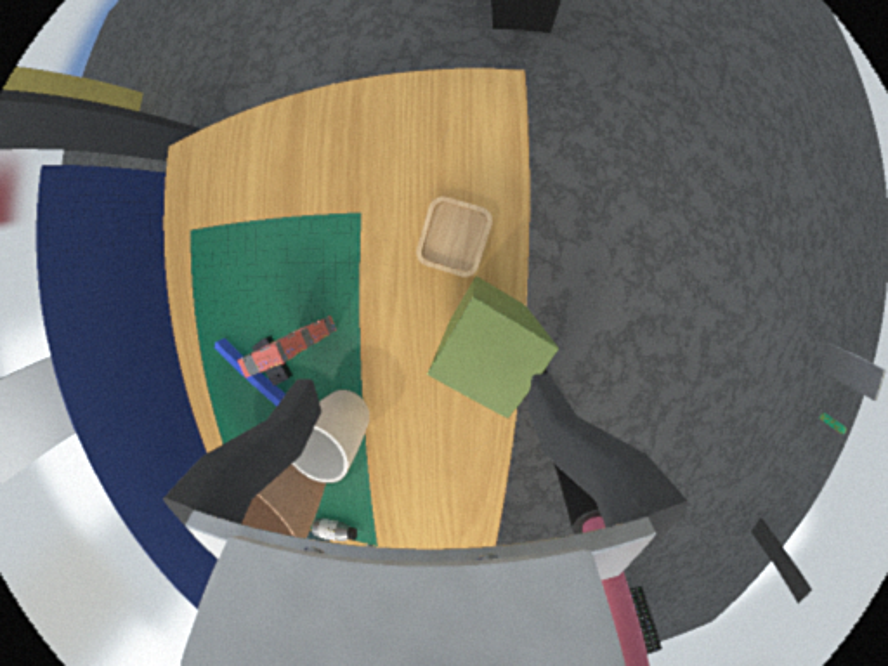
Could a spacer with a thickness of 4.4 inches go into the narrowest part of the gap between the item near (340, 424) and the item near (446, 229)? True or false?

true

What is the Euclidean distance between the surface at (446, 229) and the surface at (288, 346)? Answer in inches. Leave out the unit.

9.7

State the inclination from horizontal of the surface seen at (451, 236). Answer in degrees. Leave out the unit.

0

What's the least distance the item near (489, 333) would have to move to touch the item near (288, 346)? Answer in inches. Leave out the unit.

6.8

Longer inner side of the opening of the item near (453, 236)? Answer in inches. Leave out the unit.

3.1

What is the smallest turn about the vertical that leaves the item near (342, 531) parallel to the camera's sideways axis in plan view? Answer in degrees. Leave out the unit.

3

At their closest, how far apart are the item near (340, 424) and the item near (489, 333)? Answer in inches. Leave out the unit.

7.2

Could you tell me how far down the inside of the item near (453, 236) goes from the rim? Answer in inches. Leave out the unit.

0.7

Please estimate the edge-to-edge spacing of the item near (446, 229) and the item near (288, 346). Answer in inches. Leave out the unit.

6.4

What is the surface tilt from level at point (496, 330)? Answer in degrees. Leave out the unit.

0

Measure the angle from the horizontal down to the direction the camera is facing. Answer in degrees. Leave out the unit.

74

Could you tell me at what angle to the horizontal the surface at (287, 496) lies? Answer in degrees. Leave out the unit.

85

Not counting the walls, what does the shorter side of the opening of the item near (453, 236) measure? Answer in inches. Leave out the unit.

2.7

